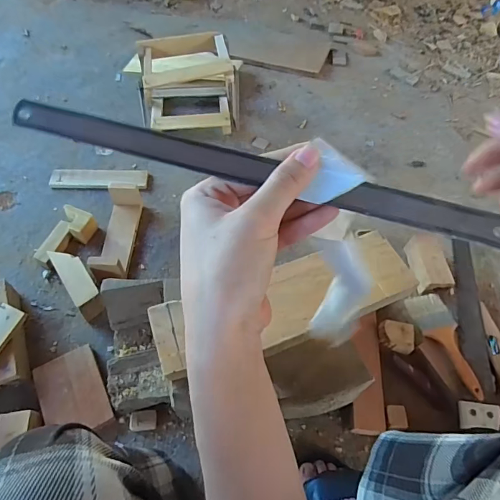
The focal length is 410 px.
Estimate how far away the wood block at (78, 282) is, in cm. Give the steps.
Edges: (54, 251), (92, 321)
Physical size across the view ≈ 15.6 cm
Size in pixels = sqrt((92 - 54)^2 + (321 - 251)^2) = 80 px
Depth = focal length * physical size / size in pixels = 410 * 15.6 / 80 = 80.0 cm
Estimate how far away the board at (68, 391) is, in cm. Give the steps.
Edges: (69, 351), (94, 428)
Physical size across the view ≈ 14.1 cm
Size in pixels = sqrt((94 - 69)^2 + (428 - 351)^2) = 81 px
Depth = focal length * physical size / size in pixels = 410 * 14.1 / 81 = 71.4 cm
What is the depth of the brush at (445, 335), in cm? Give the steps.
Edges: (414, 296), (484, 398)
Physical size across the view ≈ 21.9 cm
Size in pixels = sqrt((484 - 414)^2 + (398 - 296)^2) = 124 px
Depth = focal length * physical size / size in pixels = 410 * 21.9 / 124 = 72.4 cm
